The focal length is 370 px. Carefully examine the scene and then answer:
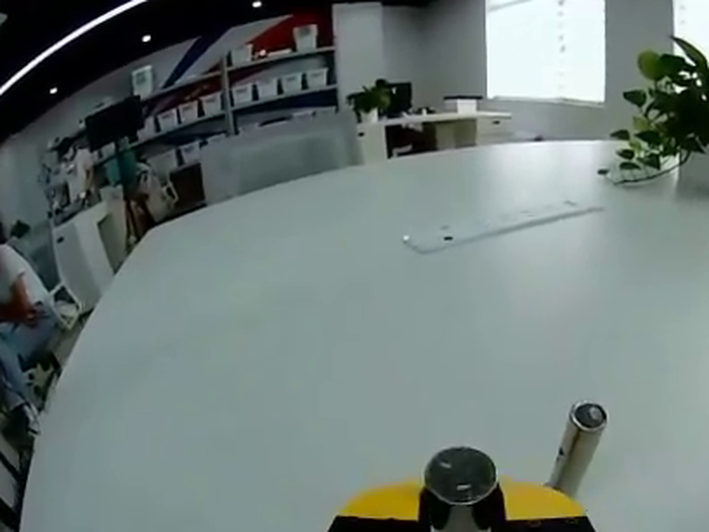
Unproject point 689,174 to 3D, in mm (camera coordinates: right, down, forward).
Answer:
(689, -241, 533)

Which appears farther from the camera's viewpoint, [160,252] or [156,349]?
[160,252]

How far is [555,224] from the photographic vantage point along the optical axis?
1.314 ft

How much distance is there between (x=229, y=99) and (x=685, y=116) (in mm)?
4889

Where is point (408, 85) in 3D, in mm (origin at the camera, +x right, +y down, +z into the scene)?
(427, -1827, 3382)

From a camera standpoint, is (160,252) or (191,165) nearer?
(160,252)

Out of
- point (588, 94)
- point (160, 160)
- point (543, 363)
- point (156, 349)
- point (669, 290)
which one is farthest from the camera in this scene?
point (160, 160)

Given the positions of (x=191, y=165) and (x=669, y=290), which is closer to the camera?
(x=669, y=290)

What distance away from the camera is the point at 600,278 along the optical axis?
0.277 metres

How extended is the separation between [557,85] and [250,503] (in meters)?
3.669

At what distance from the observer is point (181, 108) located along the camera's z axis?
13.814 ft

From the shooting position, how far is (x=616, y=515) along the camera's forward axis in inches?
3.97

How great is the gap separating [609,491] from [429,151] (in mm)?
3915

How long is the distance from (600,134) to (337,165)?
8.312ft

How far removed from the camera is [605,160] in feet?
2.529

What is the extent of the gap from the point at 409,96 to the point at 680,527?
3826mm

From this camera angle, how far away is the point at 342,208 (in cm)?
57.8

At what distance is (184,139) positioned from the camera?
4374 mm

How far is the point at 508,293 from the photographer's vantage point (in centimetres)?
28.0

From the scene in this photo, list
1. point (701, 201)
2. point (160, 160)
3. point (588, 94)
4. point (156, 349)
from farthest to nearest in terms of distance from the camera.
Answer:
point (160, 160) > point (588, 94) > point (701, 201) > point (156, 349)

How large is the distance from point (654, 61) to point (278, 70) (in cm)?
477.7

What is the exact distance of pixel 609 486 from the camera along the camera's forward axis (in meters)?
0.115

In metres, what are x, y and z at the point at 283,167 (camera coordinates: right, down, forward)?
(-0.195, -0.258, 0.934)
